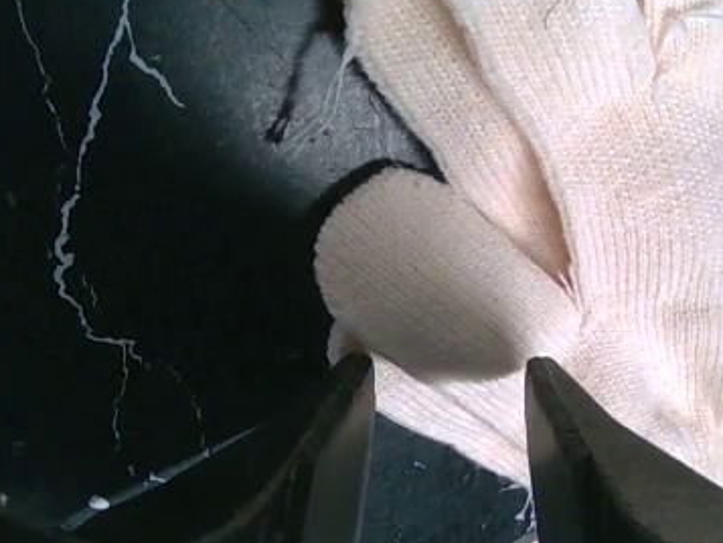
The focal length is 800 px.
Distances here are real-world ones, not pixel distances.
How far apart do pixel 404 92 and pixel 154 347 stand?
0.056 m

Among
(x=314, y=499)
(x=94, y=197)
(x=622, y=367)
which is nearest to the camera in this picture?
(x=314, y=499)

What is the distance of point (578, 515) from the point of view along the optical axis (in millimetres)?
81

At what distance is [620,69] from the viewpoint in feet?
0.421

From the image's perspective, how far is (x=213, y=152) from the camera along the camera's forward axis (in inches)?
4.68

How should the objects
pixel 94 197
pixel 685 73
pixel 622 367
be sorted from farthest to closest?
pixel 622 367, pixel 685 73, pixel 94 197

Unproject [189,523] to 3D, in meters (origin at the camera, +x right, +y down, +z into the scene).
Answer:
(-0.015, 0.022, 0.072)

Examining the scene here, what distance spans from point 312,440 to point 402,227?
0.049 m

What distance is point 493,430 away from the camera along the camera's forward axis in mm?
167

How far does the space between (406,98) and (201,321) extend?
4.9cm

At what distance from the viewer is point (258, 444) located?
3.94 inches

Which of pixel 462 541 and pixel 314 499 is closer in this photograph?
pixel 314 499

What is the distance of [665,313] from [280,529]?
0.357ft

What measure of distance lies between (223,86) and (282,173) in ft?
0.056

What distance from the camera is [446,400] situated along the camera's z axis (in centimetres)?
15.9

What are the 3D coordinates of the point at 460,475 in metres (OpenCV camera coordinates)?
(0.024, 0.049, 0.188)

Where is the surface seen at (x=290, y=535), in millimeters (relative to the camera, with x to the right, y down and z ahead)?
(-7, 26, 80)

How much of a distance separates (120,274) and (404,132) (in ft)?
0.164

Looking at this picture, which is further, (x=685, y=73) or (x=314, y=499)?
(x=685, y=73)

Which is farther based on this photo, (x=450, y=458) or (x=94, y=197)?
(x=450, y=458)

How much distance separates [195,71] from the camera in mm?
112

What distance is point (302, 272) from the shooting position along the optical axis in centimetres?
13.7

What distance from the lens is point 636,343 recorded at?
162mm
